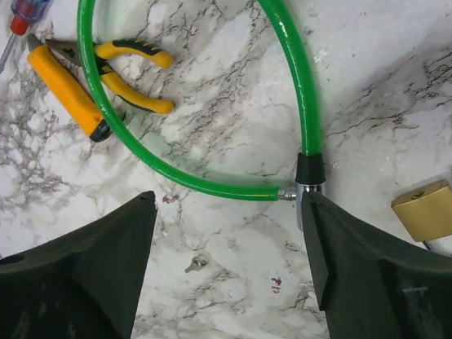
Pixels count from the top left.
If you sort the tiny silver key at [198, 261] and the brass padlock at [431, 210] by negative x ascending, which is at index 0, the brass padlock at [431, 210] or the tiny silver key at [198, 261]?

the brass padlock

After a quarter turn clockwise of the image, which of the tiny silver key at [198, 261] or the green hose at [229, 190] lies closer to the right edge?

the green hose

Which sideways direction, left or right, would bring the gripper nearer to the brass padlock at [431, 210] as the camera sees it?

right

